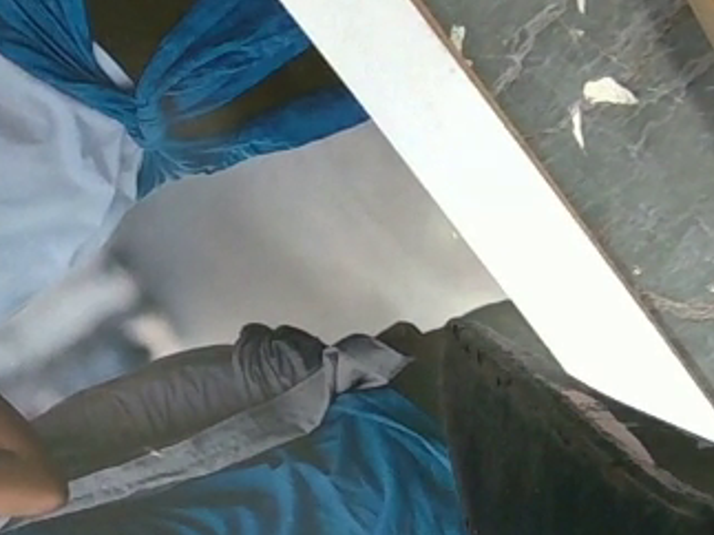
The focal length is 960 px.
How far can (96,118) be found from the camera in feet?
0.529

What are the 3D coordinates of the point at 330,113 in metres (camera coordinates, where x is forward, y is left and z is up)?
(0.159, 0.005, 0.025)

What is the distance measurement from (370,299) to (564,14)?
0.186 ft

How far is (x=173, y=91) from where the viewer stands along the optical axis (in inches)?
6.24

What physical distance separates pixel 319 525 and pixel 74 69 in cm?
10.0

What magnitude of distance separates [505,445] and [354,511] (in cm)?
7.3

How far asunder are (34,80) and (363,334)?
0.074m

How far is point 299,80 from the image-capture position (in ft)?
0.515

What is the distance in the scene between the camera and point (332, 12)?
0.152 meters

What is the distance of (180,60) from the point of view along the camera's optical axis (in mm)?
156

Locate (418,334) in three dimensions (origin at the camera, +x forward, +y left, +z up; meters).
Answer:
(0.175, -0.010, -0.012)

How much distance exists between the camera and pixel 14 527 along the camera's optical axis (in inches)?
7.86

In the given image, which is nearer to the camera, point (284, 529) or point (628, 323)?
point (628, 323)

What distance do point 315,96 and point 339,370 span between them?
5.1 cm

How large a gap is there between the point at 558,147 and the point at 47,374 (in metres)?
0.104

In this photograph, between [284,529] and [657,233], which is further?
[284,529]

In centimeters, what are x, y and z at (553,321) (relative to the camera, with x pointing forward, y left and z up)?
(17.2, -3.2, -0.9)

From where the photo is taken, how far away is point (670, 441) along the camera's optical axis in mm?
104

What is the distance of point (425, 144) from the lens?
161mm

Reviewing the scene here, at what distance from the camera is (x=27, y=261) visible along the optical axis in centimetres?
17.4

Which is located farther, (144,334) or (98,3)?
(144,334)
